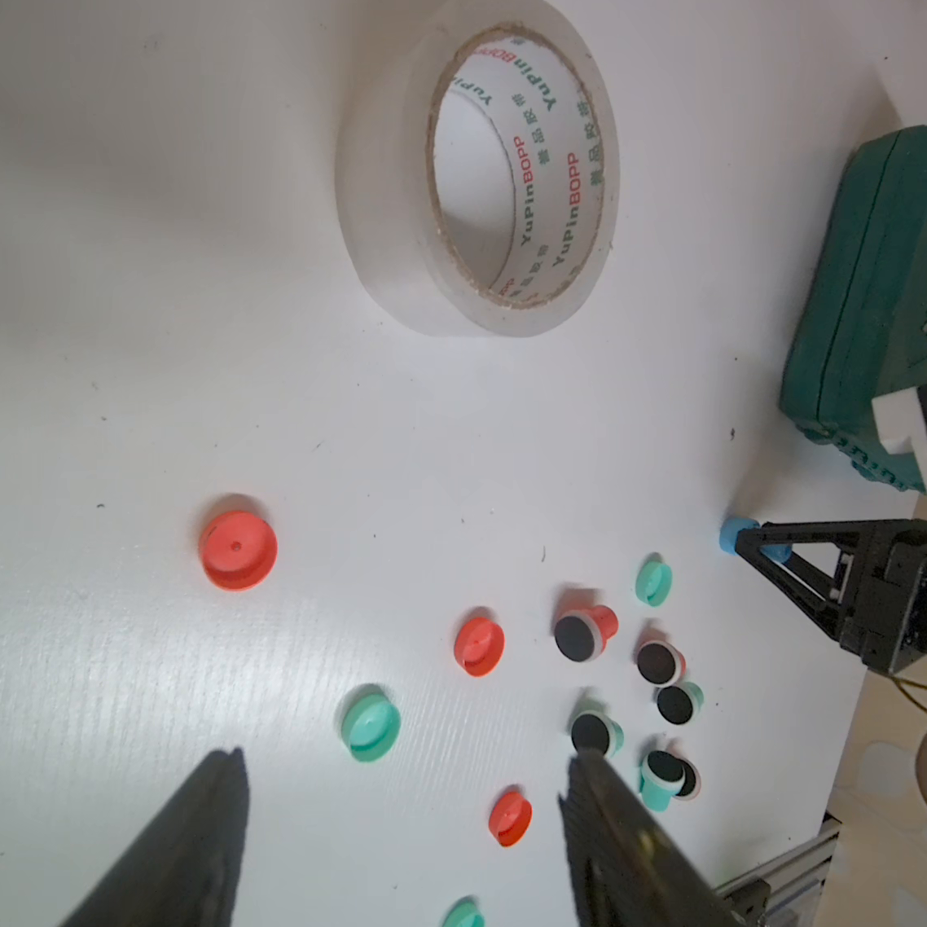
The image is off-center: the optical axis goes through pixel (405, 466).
[request] Give the coordinates of the tape roll relative to where the fingertips meet when the gripper is closed, in centimetres, camera axes x right, y up, z backward.
[reply] 2.8, 17.5, -12.6
